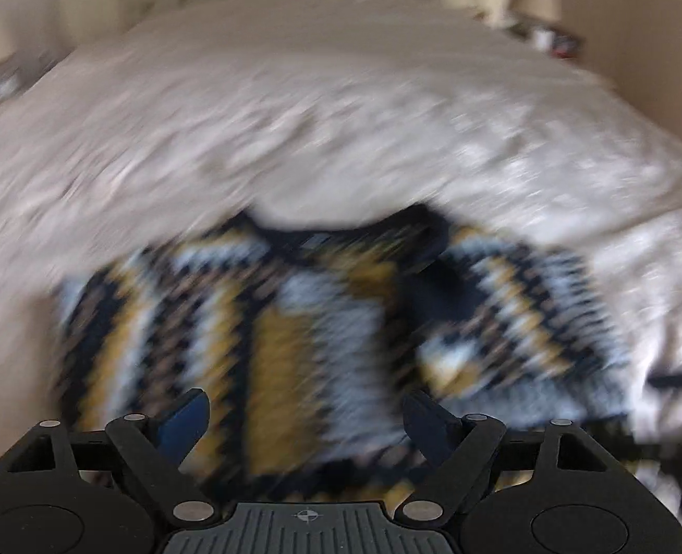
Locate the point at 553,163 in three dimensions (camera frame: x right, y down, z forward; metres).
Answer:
(0.311, -0.169, 0.491)

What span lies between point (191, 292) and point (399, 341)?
159 millimetres

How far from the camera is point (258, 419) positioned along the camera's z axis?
0.22 meters

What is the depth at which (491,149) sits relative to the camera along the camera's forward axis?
19.59 inches

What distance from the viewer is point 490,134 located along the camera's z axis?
1.753ft

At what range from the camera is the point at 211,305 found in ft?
0.90

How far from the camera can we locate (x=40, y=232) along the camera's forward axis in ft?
1.10

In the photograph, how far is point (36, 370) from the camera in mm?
227

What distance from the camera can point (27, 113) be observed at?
61.0 cm

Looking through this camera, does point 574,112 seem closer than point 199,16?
Yes

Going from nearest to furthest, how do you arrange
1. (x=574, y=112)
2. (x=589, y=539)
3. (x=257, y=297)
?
(x=589, y=539)
(x=257, y=297)
(x=574, y=112)

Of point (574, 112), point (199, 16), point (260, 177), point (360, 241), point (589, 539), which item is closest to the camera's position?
point (589, 539)

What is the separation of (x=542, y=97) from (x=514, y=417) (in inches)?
30.08

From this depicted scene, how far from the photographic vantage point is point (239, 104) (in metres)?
0.56

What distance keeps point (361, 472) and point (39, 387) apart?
0.24 m

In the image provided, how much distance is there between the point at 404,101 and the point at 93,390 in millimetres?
593

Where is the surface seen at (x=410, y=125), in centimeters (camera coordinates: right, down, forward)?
(10.1, -21.7, 52.2)

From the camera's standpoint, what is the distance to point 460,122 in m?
0.55

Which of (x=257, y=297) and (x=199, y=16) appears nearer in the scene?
(x=257, y=297)

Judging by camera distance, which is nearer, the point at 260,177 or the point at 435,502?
the point at 435,502

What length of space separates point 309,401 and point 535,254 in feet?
0.83

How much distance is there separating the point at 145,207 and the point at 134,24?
126.8cm

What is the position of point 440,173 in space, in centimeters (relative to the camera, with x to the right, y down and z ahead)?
(11.6, -12.0, 42.9)
